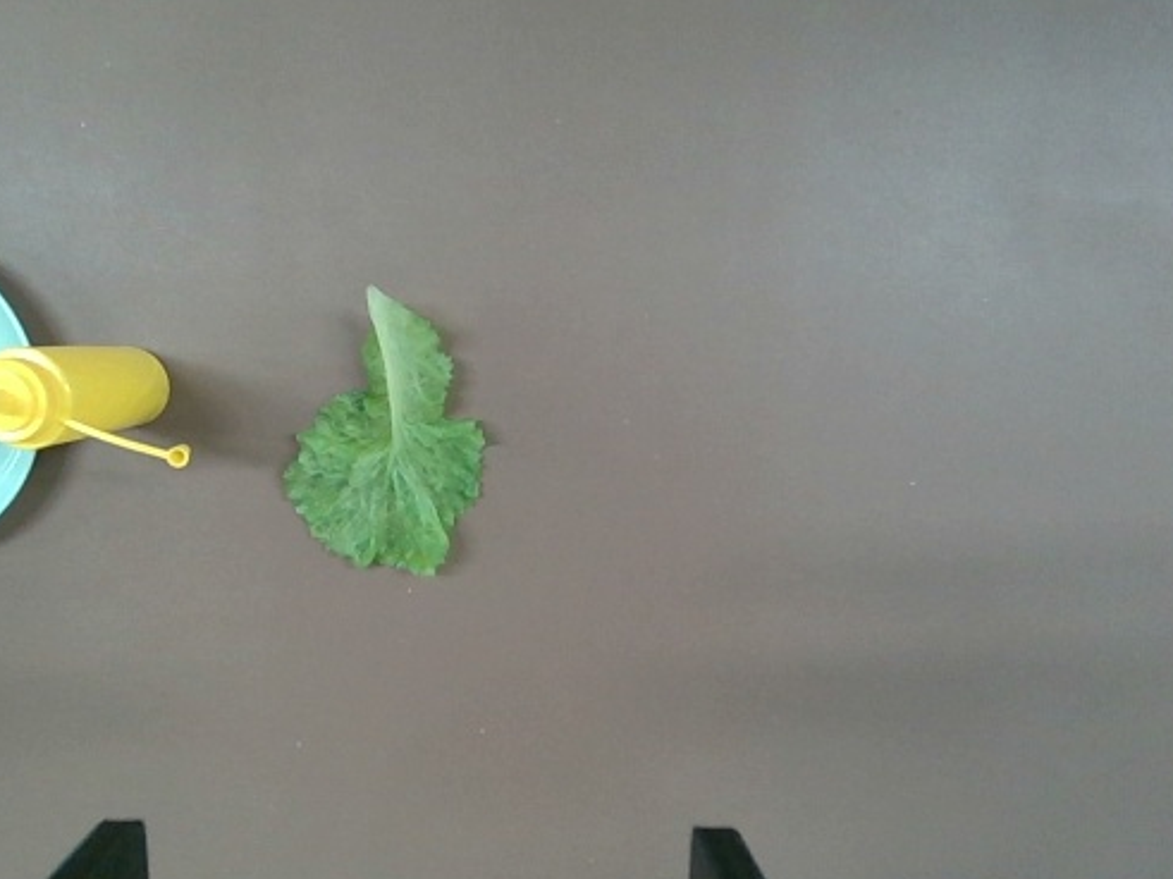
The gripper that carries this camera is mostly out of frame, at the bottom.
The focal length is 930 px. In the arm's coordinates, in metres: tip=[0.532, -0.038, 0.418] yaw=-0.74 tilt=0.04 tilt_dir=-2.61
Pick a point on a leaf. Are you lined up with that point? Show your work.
Leaf: pixel (383, 474)
Going straight down, the gripper lands at: (473, 503)
Error right in the image ≈ -0.054 m
Error up in the image ≈ 0.021 m
Image right, in the arm's axes = (cos(yaw), sin(yaw)) = (cos(-0.74), sin(-0.74)) = (0.738, -0.674)
Image up, in the arm's axes = (-sin(yaw), cos(yaw)) = (0.674, 0.738)
Move = error right · image right + error up · image up = -0.054 · (0.738, -0.674) + 0.021 · (0.674, 0.738) = (-0.026, 0.052) m
Target = tip + move = (0.532, -0.038) + (-0.026, 0.052) = (0.506, 0.014) m
Distance to move = √((-0.026)² + 0.052²) = 0.058 m
Lined up (within 0.02 m)? 0.058 ≥ 0.02, so no
